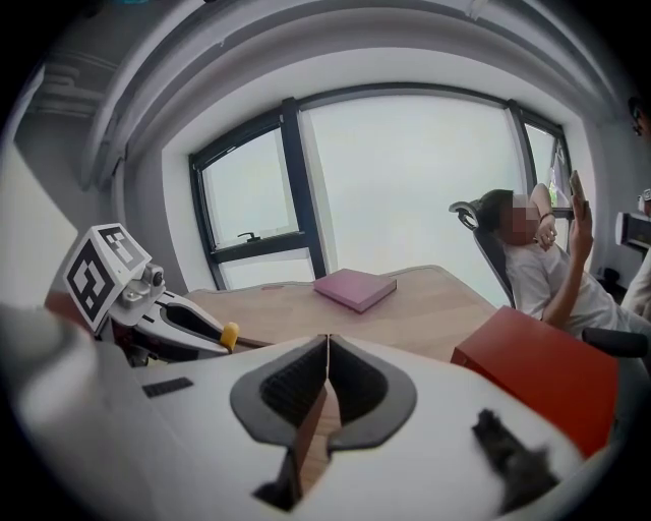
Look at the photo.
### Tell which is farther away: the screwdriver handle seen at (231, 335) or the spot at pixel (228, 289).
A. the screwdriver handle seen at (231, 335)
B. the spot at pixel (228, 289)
B

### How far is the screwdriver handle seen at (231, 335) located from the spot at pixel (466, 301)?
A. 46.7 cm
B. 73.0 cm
A

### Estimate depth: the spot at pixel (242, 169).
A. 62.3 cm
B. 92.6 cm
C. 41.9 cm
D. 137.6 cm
B

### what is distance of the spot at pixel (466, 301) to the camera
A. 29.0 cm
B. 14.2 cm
A

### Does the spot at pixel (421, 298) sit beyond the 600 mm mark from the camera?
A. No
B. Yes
A

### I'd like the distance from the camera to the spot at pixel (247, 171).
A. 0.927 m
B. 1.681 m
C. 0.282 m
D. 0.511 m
A

